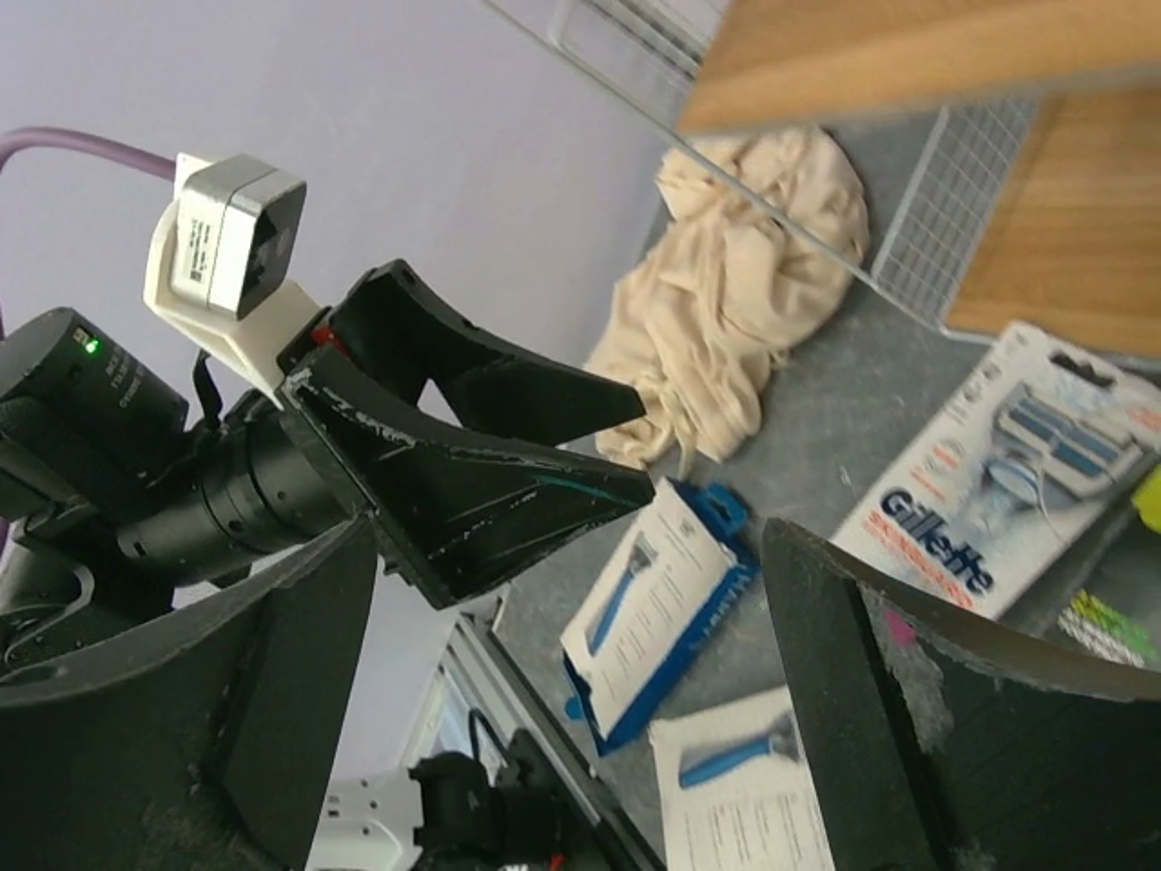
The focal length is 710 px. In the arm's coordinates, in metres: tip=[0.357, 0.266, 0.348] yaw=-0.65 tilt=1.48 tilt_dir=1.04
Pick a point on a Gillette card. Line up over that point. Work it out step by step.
Gillette card: at (1049, 430)
Going straight down, the gripper lands at: (1126, 705)
Offset right in the image ≈ 0.015 m (measured parallel to the ground, though from here the point appears left of the landing spot)
Offset up in the image ≈ 0.136 m
Image right, in the arm's axes = (cos(yaw), sin(yaw)) = (cos(-0.65), sin(-0.65)) = (0.796, -0.605)
Image up, in the arm's axes = (-sin(yaw), cos(yaw)) = (0.605, 0.796)
Move = offset right × image right + offset up × image up = 0.015 × (0.796, -0.605) + 0.136 × (0.605, 0.796) = (0.094, 0.099) m
Target = tip + move = (0.357, 0.266) + (0.094, 0.099) = (0.451, 0.365) m
Length of the move = √(0.094² + 0.099²) = 0.137 m
Lined up before the move (within 0.02 m)? 0.137 ≥ 0.02, so no
